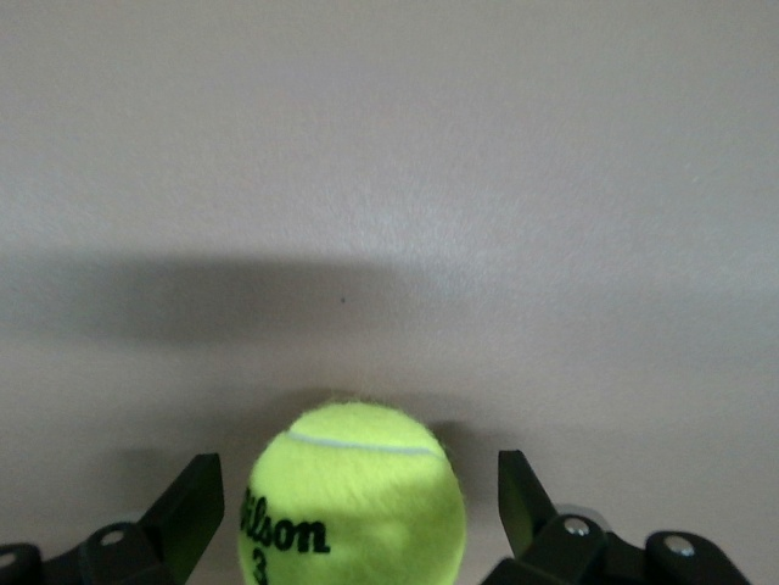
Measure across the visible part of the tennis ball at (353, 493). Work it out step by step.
Physical size ≈ 5.8 cm
Opposite edges: (246, 493), (460, 493)
Size in pixels = 460 - 246 = 214 px
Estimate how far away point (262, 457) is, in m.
0.127
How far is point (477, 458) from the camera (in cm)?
17.1
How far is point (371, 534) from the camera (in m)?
0.113
